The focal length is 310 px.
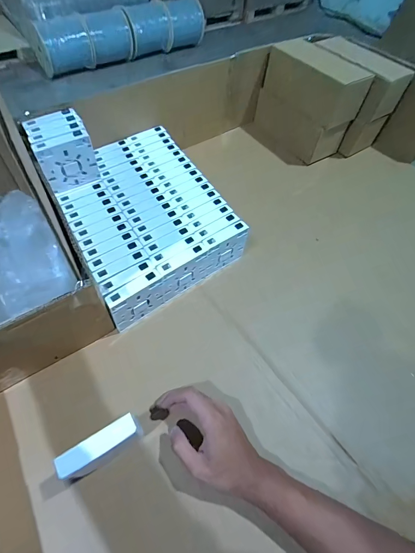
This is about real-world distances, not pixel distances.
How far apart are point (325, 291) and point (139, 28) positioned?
105.59 inches

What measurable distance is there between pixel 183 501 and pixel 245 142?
0.73 metres

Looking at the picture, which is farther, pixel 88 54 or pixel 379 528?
pixel 88 54

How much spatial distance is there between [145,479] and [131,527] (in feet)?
0.16

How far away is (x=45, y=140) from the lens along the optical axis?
0.46m

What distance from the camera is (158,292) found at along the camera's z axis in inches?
18.97

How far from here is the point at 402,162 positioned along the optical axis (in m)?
0.77

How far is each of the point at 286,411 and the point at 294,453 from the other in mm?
51

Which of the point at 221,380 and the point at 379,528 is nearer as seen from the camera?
the point at 379,528

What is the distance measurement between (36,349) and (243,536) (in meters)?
0.34

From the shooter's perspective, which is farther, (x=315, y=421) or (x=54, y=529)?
(x=315, y=421)

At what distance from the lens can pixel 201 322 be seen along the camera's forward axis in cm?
50.8

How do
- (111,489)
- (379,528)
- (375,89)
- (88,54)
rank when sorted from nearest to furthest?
(379,528) → (111,489) → (375,89) → (88,54)

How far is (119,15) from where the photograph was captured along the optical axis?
7.133 ft

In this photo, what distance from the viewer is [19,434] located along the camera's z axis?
0.41 m

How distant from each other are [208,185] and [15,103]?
179.1 centimetres

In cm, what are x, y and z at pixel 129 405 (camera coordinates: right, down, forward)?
(-10.9, 17.9, 43.4)

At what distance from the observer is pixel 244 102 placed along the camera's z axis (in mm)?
770

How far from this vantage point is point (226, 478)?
0.35m

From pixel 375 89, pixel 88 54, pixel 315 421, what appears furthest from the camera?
pixel 88 54

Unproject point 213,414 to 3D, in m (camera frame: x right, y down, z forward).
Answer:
(0.007, 0.163, 0.372)

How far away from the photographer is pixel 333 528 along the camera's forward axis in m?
0.33

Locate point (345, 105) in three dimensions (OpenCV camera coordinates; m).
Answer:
(0.302, -0.374, 0.662)
